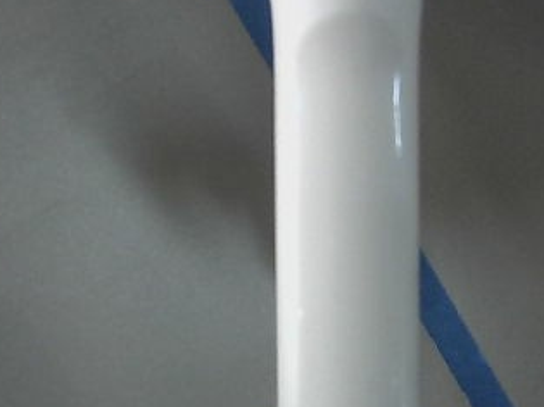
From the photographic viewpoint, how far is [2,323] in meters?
0.211

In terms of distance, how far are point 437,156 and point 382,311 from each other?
89mm

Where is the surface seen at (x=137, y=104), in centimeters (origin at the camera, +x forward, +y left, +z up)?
(19.6, 3.3, 2.4)

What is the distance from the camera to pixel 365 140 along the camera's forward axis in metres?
0.120

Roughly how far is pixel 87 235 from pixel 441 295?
94mm

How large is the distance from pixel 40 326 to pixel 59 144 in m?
0.050

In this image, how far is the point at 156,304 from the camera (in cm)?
21.1

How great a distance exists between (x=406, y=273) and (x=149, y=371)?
0.371 ft

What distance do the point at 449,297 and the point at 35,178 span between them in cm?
11.2

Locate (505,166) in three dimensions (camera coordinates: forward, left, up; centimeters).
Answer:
(20.3, -6.0, 1.0)

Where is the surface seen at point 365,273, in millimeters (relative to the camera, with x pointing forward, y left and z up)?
(121, -14, -11)

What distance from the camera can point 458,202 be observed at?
0.675 feet

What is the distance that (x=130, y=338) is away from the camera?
0.214 m

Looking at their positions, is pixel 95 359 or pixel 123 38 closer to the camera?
pixel 123 38

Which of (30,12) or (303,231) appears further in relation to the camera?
(30,12)

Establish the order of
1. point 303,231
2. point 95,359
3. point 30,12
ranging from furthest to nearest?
point 95,359 > point 30,12 > point 303,231

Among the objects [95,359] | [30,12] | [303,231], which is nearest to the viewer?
[303,231]

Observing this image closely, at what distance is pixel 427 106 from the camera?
199 millimetres

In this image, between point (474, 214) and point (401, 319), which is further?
point (474, 214)

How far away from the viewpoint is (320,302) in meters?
0.123

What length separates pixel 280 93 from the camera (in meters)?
0.127

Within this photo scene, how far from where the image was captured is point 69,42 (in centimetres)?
19.1

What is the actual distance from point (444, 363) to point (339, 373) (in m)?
0.105
